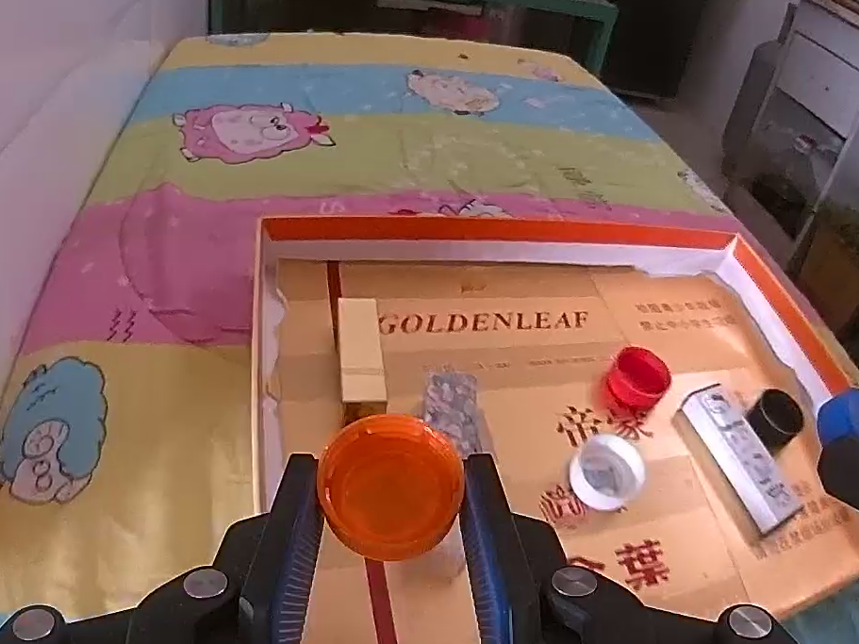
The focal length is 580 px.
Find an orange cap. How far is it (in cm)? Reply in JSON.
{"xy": [392, 498], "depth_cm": 11.7}
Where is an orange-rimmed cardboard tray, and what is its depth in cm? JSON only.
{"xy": [501, 229], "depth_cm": 30.4}
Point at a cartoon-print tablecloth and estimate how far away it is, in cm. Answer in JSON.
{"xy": [369, 156], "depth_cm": 40.1}
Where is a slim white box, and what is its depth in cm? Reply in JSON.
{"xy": [741, 460], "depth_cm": 22.5}
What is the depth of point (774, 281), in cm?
30.1
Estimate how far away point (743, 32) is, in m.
1.82
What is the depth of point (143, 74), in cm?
49.1
